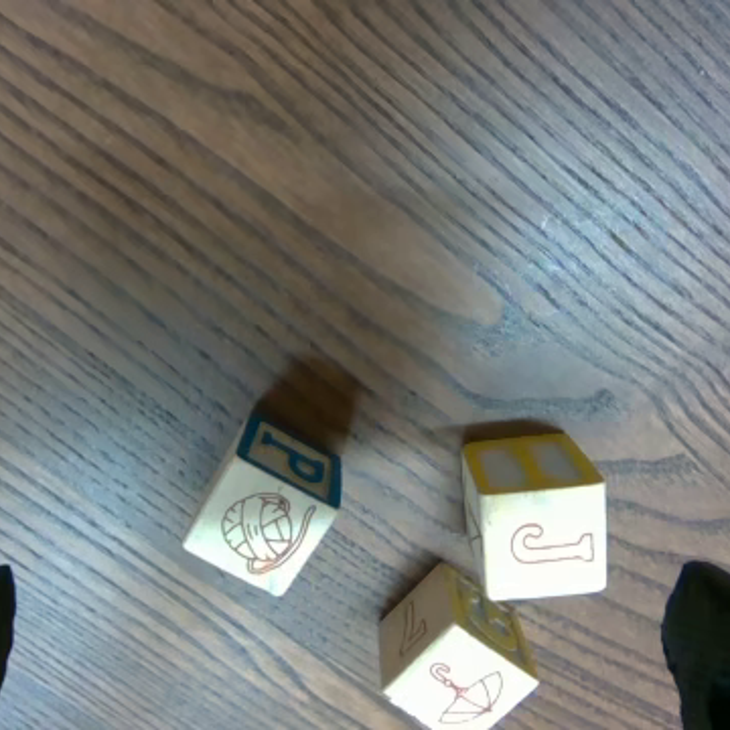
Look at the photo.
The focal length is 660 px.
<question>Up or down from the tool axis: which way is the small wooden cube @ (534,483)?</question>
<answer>Down</answer>
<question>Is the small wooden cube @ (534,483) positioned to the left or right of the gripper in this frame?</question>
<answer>Right</answer>
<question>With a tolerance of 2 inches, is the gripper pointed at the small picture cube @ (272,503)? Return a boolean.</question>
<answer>True</answer>
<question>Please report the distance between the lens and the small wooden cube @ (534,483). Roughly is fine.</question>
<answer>Approx. 6 inches</answer>
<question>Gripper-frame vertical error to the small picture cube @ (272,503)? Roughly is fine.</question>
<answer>Down by 1 inch</answer>
